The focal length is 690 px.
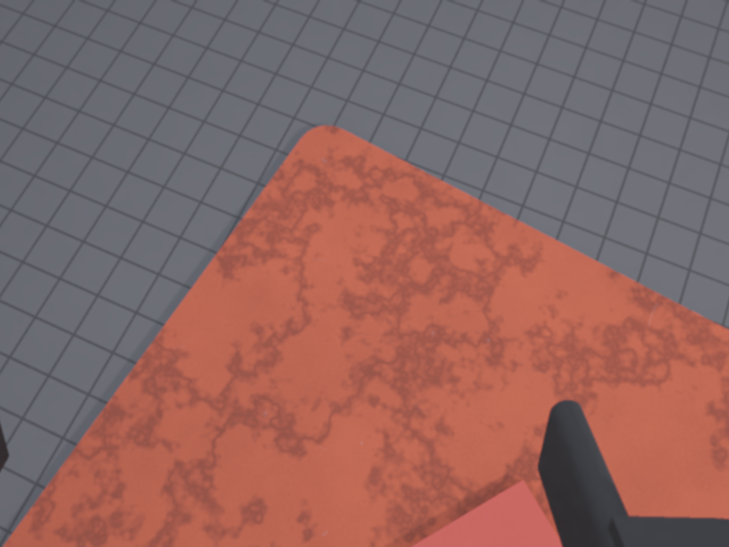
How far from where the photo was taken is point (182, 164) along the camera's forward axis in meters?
0.267

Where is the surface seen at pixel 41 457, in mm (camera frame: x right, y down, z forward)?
(-106, 61, 227)

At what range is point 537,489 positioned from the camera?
22.3 centimetres

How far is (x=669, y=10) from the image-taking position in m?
0.295

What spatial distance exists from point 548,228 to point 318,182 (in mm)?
88

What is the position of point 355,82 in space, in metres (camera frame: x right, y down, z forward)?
(-0.003, -0.077, 0.281)

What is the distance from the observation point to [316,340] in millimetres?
240

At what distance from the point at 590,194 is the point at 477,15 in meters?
0.093

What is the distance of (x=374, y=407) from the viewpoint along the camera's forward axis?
0.762 ft

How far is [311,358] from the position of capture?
0.781ft

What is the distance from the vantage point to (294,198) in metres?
0.260

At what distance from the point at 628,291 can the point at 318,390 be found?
0.377ft

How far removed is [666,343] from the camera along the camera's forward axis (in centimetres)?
24.1

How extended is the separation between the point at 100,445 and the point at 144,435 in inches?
0.56

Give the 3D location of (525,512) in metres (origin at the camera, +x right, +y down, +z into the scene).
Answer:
(0.050, 0.075, 0.218)

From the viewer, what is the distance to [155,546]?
8.51 inches

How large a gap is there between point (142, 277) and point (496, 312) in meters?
0.127
